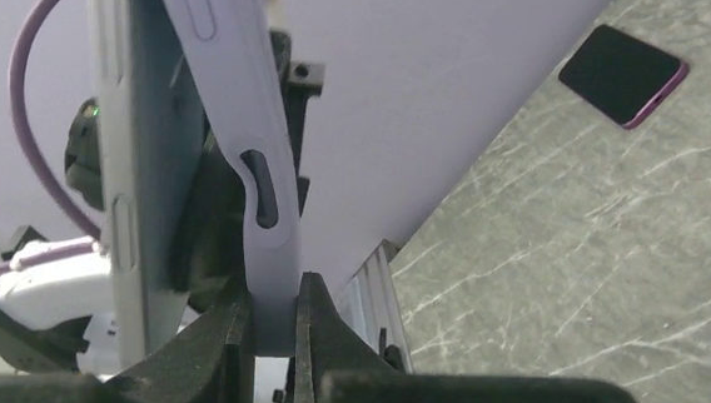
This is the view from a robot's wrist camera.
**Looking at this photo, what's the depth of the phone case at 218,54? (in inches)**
approx. 3.9 inches

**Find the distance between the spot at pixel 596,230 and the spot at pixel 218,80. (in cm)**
approx. 45.6 centimeters

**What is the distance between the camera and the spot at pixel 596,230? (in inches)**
approx. 19.3 inches

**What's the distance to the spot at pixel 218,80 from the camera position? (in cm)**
approx. 10.2 centimeters

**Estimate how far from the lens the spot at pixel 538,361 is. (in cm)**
approx. 47.6 centimeters

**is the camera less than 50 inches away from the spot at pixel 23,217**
yep

